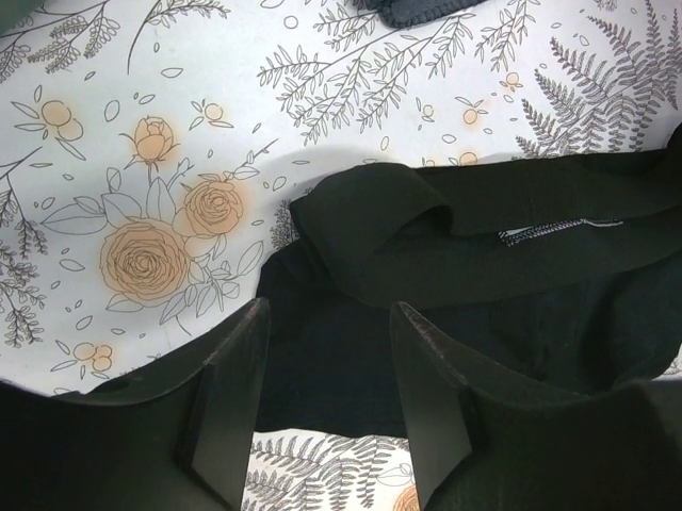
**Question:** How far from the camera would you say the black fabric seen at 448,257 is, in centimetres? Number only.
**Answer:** 21

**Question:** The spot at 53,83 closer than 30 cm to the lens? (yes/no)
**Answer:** Yes.

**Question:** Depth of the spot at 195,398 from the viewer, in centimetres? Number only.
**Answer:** 7

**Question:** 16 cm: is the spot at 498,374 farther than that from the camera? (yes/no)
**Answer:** No.

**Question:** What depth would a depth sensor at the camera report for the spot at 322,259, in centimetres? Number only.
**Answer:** 17

